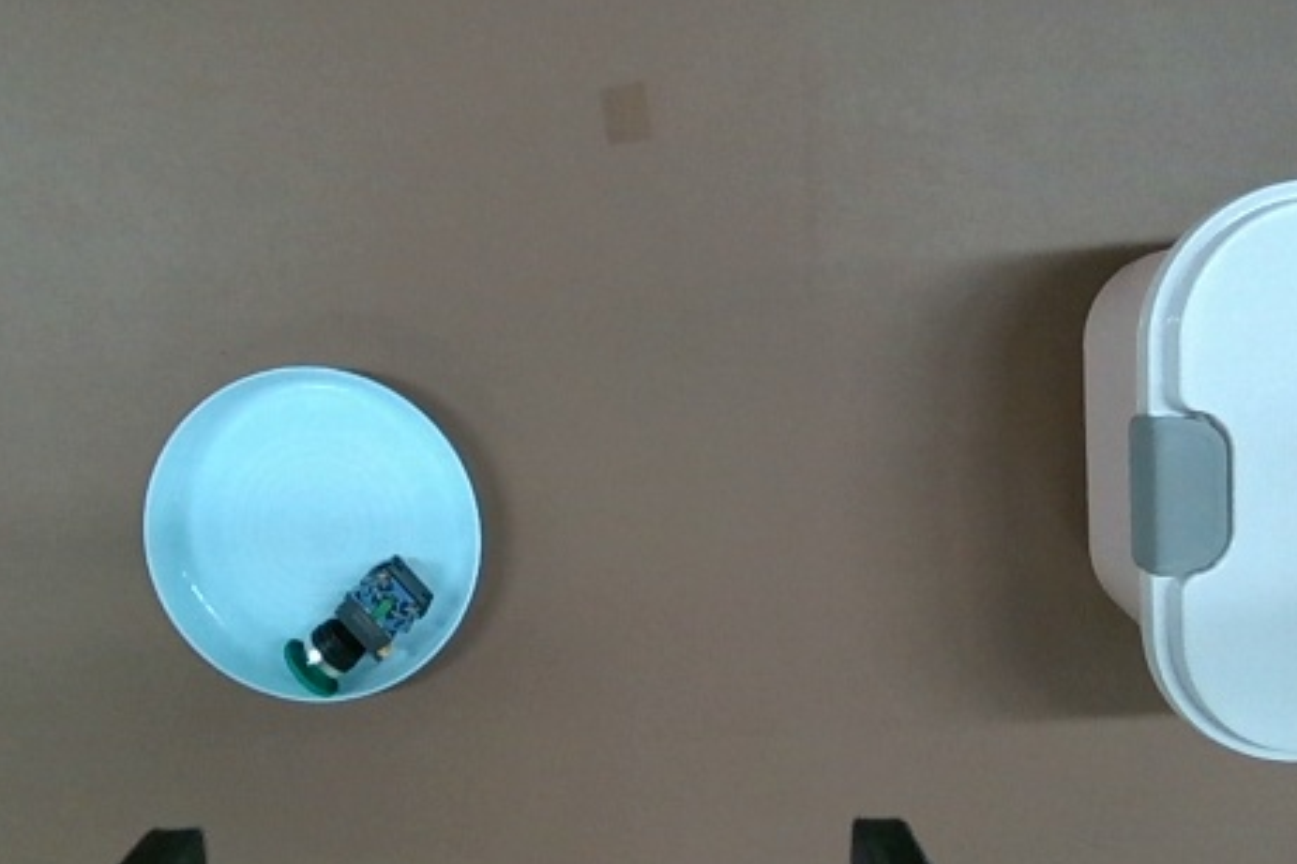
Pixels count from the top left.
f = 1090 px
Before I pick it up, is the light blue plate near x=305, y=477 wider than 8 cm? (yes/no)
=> Yes.
